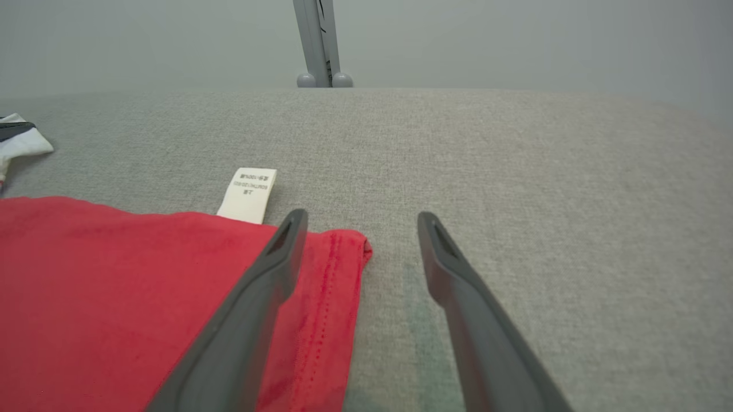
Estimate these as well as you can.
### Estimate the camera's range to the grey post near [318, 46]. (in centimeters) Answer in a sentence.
The camera is separated from the grey post near [318, 46] by 50.1 centimeters.

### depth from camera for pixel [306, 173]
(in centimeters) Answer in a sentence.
The z-distance from the camera to pixel [306, 173] is 17.6 centimeters.

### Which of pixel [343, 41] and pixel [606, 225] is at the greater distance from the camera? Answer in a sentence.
Of the two, pixel [343, 41] and pixel [606, 225], the farther is pixel [343, 41].

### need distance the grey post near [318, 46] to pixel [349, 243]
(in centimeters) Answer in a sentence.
Pixel [349, 243] lies at a distance from the grey post near [318, 46] of about 48.3 centimeters.

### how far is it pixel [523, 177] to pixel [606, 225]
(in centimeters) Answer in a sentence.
Measured in 3D, the distance from pixel [523, 177] to pixel [606, 225] is 4.9 centimeters.

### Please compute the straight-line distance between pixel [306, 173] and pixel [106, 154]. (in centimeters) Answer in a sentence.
The Euclidean distance from pixel [306, 173] to pixel [106, 154] measures 15.8 centimeters.

